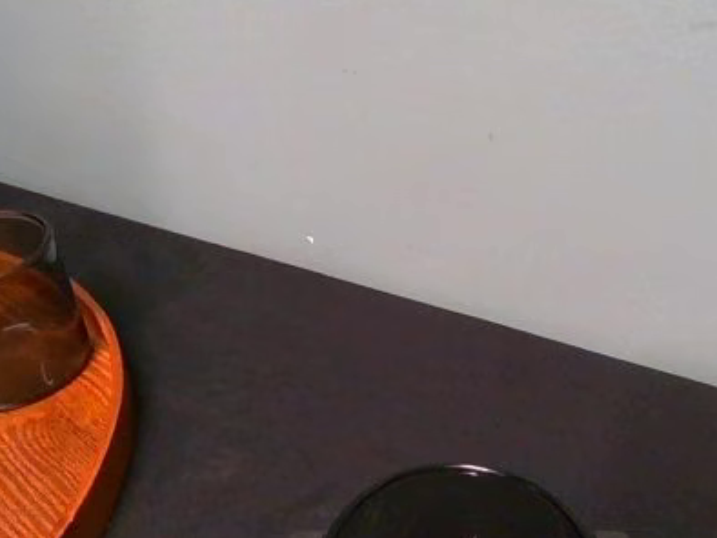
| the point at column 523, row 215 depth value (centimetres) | 32.9 |
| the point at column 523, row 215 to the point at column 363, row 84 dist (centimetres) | 9.7 |
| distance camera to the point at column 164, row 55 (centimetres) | 40.7 |
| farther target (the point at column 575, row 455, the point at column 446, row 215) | point at column 446, row 215 |
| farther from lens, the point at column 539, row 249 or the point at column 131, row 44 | point at column 131, row 44 |
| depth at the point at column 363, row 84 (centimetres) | 34.6 |
